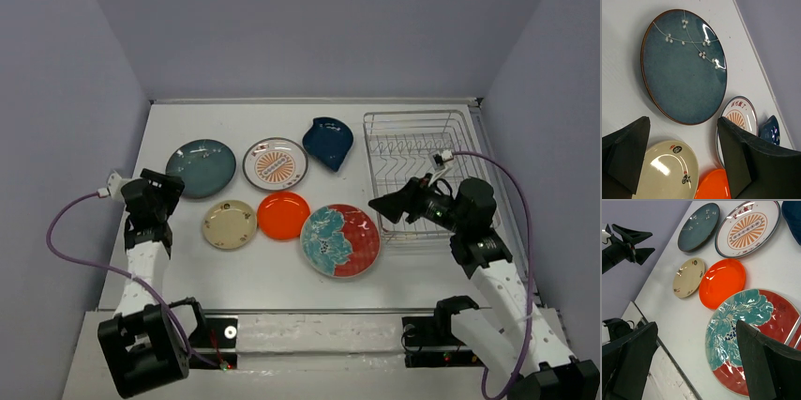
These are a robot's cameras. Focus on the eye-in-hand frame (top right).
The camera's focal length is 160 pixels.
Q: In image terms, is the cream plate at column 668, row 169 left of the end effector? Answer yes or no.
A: Yes
